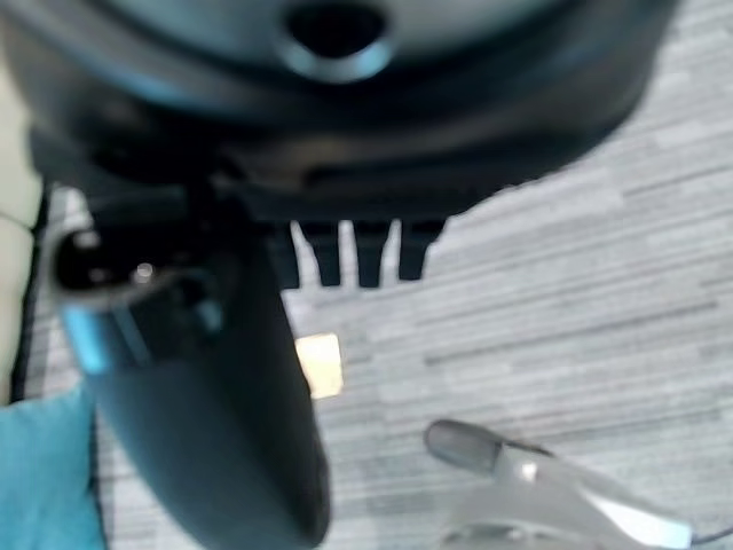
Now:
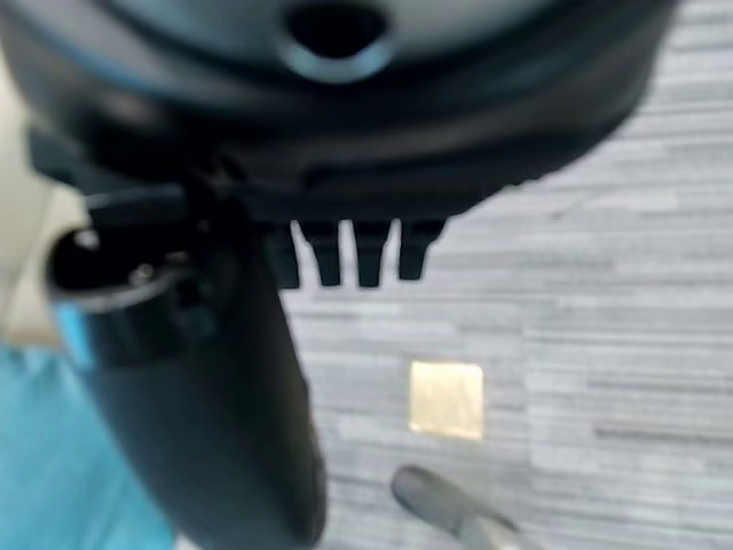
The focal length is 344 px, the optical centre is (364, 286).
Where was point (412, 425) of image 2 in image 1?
hidden
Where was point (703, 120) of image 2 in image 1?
hidden
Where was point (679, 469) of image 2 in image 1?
[491, 375]
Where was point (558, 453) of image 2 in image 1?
[400, 387]
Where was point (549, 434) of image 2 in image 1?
[392, 374]
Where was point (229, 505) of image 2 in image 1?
on the gripper
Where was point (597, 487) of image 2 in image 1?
[432, 406]
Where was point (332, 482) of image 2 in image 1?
hidden
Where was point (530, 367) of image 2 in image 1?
[373, 322]
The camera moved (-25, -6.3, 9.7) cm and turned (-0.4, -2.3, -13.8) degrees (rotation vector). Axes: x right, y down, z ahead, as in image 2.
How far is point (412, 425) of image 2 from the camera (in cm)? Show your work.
Same point in image 1: hidden, so can't triangulate
Depth by eye ≈ 59.6 cm
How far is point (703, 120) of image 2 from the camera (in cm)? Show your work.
Same point in image 1: hidden, so can't triangulate
Depth by eye ≈ 60.3 cm
